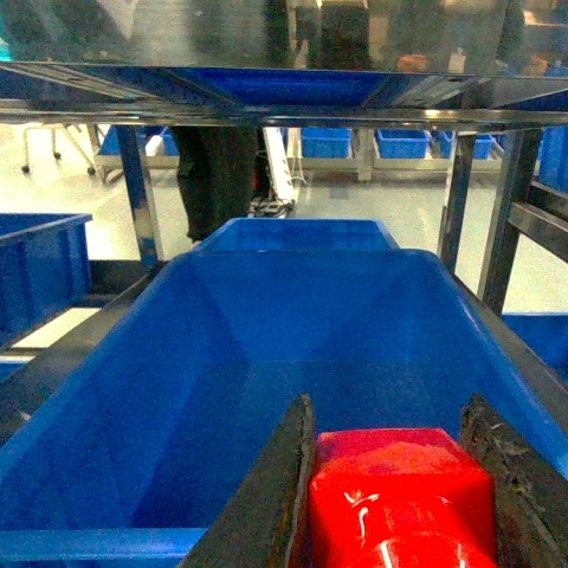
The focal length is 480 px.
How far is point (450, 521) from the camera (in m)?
0.07
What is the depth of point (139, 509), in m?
0.41
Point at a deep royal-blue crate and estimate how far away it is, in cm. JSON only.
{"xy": [252, 355], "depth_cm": 66.2}
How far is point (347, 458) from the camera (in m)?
0.08
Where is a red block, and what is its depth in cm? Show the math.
Pixel: (399, 497)
Endpoints: (310, 498), (492, 498)
Size in pixels = 492 - 310 = 182 px
Physical size ≈ 2.8 cm
Distance = focal length × physical size / size in pixels = 480 × 2.8 / 182 = 7.4 cm
